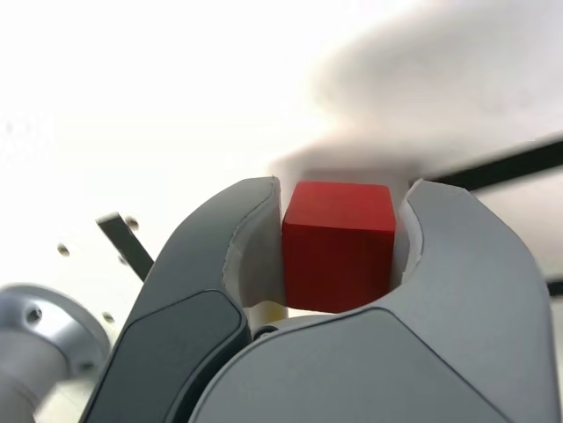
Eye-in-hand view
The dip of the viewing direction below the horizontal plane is 60 deg.
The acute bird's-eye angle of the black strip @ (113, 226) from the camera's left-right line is 65 deg.
